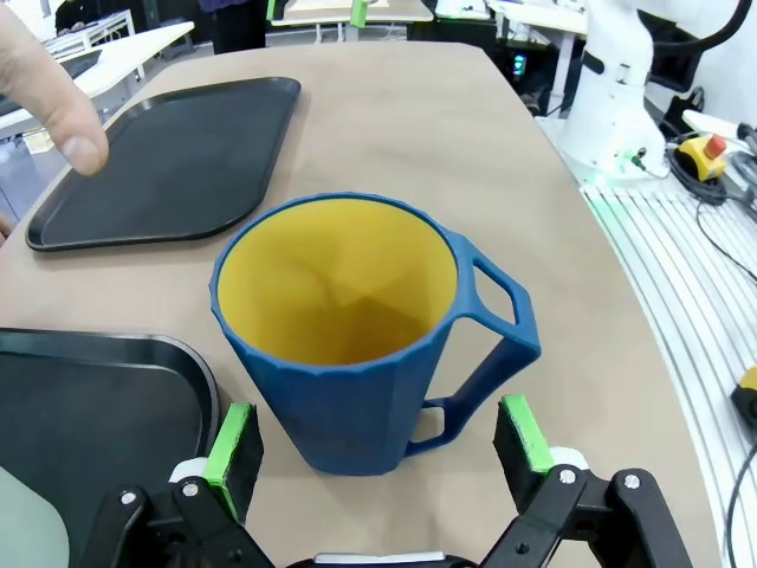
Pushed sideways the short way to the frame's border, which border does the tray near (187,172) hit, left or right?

Left

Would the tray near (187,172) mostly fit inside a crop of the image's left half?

Yes

